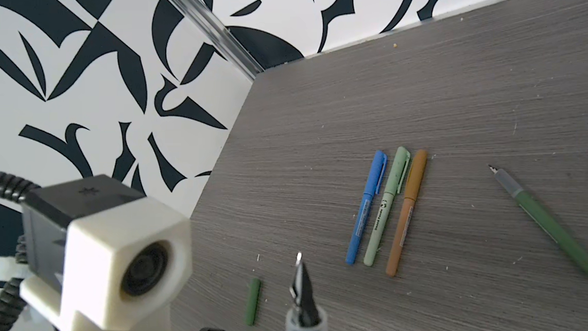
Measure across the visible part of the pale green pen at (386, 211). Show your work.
Actual span ≈ 13.6 cm
Edges: (371, 265), (405, 148)
Apparent span = √((405 − 371)² + (265 − 148)²) = 122 px
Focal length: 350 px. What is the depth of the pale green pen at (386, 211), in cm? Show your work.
Depth = focal length × actual span / apparent span = 350 × 13.6 / 122 = 39.0 cm
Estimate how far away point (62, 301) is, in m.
0.108
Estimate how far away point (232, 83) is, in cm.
81.0
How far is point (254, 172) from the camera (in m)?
0.616
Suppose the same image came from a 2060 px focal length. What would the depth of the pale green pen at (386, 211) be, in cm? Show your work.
Depth = focal length × actual span / apparent span = 2060 × 13.6 / 122 = 229.6 cm
